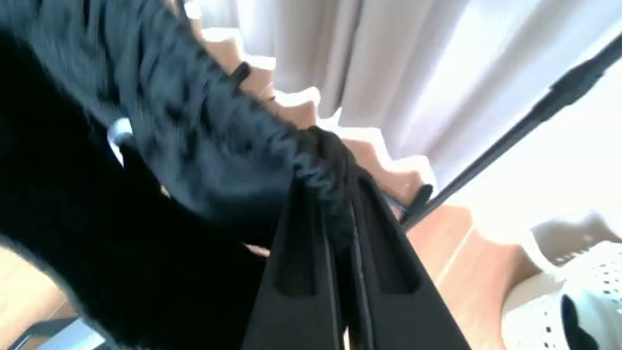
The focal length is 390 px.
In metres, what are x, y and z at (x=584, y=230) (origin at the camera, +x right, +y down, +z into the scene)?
(0.704, 0.143, 0.995)

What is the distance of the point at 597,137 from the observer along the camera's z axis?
77.1 centimetres

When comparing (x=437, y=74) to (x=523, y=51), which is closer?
(x=523, y=51)

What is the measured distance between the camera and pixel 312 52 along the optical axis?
1.15 metres

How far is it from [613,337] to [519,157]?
62.9 cm

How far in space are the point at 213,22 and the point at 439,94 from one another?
88.8 cm

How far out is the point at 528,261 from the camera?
1209mm

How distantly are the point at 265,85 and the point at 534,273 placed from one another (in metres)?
1.07

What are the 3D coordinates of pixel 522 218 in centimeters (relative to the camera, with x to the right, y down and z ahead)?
(59.3, 12.2, 108.5)

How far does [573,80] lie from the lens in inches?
17.33

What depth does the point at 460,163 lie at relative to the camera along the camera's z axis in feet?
3.45

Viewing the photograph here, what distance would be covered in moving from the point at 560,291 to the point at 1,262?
149.5 cm

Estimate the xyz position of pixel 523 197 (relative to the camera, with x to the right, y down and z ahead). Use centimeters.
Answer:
(56.5, 5.9, 103.1)

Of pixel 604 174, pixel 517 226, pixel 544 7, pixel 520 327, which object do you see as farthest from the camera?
pixel 517 226

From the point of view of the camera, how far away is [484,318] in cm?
113.9

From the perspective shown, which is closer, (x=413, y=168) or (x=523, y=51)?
(x=523, y=51)

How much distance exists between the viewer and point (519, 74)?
0.76 meters

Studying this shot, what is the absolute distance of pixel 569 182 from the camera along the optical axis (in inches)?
34.32

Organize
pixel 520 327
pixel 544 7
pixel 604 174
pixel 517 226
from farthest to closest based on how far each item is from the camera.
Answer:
pixel 517 226 → pixel 520 327 → pixel 604 174 → pixel 544 7

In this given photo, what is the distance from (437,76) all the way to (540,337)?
659 millimetres

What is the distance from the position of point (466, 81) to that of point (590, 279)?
0.71 metres

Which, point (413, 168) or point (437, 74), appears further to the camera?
point (413, 168)

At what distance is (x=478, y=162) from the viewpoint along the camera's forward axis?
2.158ft
